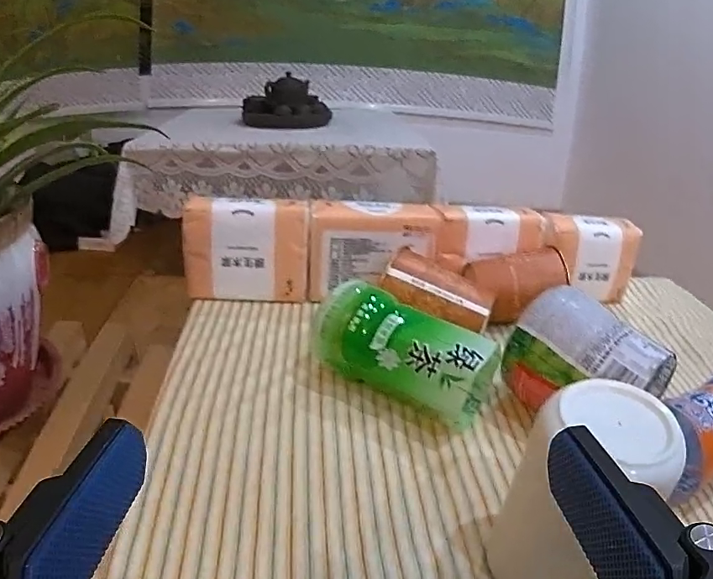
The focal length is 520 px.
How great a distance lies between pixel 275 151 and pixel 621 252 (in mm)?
789

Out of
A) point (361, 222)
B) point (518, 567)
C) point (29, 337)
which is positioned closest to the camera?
point (518, 567)

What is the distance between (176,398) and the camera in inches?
13.04

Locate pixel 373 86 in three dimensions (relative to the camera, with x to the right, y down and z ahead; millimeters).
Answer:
(60, -700, 1694)

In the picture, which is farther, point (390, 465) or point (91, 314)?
point (91, 314)

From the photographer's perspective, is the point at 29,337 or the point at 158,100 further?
the point at 158,100

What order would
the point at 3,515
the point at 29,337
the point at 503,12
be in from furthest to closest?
the point at 503,12
the point at 29,337
the point at 3,515

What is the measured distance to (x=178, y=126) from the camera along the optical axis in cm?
126.9

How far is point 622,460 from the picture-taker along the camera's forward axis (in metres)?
0.172

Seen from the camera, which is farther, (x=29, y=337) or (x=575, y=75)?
(x=575, y=75)

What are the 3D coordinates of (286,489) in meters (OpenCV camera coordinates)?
(-0.038, 0.111, 0.270)

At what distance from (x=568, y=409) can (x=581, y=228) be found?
1.054ft

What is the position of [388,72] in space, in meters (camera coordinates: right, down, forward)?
(0.112, -0.748, 1.674)

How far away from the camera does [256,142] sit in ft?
3.572

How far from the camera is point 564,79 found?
171.4 cm

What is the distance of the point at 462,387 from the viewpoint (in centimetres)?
29.6

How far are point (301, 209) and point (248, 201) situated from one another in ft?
0.154

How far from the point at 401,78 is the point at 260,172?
33.19 inches

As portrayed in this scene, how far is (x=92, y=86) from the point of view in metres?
1.558

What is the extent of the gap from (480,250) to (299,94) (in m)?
0.991

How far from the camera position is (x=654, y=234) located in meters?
1.351

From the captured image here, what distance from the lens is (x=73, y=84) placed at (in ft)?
5.053

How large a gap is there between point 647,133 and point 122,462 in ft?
5.429
